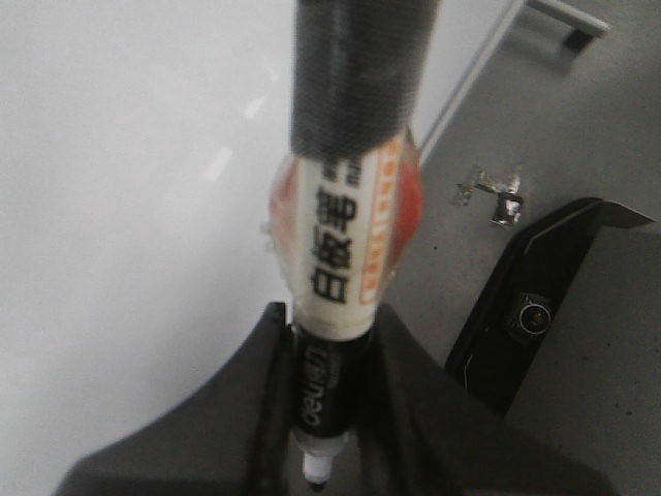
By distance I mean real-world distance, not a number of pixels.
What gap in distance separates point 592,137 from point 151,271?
1040 mm

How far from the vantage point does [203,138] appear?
0.863 feet

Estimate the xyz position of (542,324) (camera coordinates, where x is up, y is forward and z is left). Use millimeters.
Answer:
(-163, 835, -346)

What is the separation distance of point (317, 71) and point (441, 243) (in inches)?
40.54

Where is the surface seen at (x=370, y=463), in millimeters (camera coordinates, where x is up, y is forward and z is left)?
(-45, 97, -7)

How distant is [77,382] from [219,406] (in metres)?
0.224

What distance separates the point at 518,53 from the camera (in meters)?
1.105

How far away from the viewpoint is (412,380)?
8.5 cm

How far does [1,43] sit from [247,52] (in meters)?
0.109

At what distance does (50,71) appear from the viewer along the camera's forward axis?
207 millimetres

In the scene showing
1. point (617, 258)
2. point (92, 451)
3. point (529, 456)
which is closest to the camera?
point (529, 456)

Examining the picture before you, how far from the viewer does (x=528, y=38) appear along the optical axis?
1.107 metres

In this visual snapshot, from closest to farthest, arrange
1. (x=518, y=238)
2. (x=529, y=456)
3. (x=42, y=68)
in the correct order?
(x=529, y=456), (x=42, y=68), (x=518, y=238)

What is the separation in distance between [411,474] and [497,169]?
1.071 m

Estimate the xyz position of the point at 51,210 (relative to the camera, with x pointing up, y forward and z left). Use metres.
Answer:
(0.007, 0.225, 0.124)

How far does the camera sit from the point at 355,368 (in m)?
0.103

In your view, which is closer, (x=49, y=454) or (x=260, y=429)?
(x=260, y=429)

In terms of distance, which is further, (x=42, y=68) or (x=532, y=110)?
(x=532, y=110)

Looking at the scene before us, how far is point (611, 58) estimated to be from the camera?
1082 mm

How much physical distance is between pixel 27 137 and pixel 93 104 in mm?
30

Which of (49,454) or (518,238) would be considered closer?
(49,454)

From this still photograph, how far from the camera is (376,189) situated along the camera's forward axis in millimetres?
80

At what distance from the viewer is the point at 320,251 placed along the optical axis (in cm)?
8.7
